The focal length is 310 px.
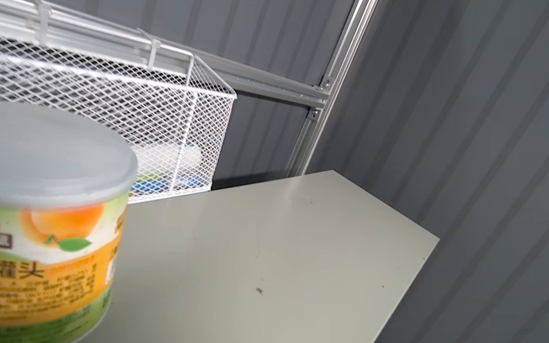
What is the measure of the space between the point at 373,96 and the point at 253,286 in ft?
1.688

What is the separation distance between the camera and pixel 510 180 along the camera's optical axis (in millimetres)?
513

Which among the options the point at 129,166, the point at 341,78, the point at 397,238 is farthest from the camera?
the point at 341,78

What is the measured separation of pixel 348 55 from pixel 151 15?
1.403 ft

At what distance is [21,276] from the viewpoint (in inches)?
4.48

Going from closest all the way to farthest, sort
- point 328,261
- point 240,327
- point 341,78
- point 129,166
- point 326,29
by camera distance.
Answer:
point 129,166, point 240,327, point 328,261, point 326,29, point 341,78

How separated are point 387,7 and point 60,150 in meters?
0.646

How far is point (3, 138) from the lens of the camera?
118mm

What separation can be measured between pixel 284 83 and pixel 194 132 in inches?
11.31

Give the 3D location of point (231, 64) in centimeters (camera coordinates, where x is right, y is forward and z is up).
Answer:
(-6.1, 45.0, 14.2)

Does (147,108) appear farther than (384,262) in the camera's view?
No

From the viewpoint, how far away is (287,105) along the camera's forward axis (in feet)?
2.051

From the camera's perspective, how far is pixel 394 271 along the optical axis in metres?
0.340

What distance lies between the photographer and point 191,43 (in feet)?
1.301

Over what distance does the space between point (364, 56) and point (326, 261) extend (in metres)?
0.477

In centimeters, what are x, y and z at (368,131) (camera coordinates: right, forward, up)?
(19.6, 65.0, 7.6)

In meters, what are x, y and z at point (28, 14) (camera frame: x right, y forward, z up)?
(-0.191, 0.246, 0.113)

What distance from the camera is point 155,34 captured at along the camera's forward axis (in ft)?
1.168

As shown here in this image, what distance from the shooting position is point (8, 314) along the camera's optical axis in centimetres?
11.9

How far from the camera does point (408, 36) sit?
597 millimetres

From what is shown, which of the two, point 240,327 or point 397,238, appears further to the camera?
point 397,238

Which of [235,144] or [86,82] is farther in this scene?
[235,144]

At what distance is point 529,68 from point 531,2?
0.090 m
